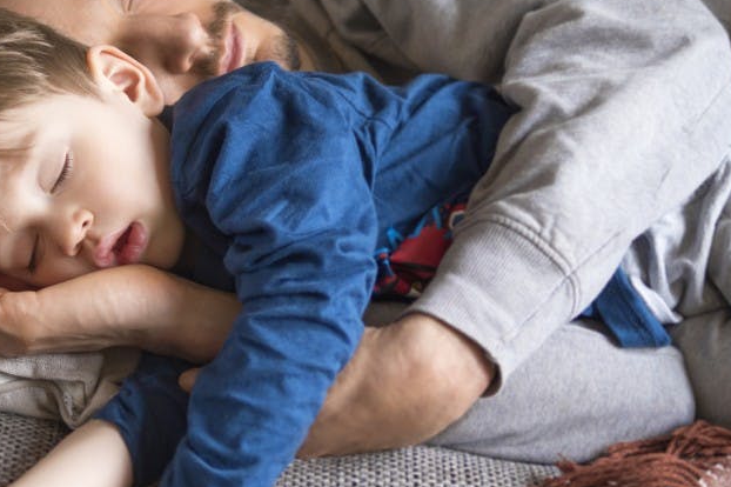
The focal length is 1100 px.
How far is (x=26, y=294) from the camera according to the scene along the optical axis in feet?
3.31

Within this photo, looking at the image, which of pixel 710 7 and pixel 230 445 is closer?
pixel 230 445

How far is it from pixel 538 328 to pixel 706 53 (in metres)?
0.39

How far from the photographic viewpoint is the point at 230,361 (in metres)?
0.92

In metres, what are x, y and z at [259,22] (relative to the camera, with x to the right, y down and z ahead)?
(-0.13, -0.27, 1.38)

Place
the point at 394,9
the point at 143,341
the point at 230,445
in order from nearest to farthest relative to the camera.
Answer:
1. the point at 230,445
2. the point at 143,341
3. the point at 394,9

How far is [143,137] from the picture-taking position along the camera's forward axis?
3.51 feet

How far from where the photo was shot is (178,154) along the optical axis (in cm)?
104

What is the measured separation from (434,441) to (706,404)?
0.97ft

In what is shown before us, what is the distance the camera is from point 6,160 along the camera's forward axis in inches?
38.6

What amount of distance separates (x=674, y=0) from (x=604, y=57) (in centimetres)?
15

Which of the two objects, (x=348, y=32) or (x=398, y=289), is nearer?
(x=398, y=289)

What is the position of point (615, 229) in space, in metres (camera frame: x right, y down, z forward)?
(0.24, -0.01, 1.06)

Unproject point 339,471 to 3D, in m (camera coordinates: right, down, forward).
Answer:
(-0.02, 0.21, 1.02)

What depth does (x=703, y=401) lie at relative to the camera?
45.6 inches

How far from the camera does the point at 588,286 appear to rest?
3.41ft

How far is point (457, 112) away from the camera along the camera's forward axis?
3.96ft

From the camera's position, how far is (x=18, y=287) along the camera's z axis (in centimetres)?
109

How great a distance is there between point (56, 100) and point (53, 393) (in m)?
0.29

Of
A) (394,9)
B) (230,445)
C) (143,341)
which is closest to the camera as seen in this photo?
(230,445)

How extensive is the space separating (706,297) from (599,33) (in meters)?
0.31

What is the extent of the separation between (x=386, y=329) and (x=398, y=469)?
14 centimetres

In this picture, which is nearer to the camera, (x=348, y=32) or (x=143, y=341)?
(x=143, y=341)
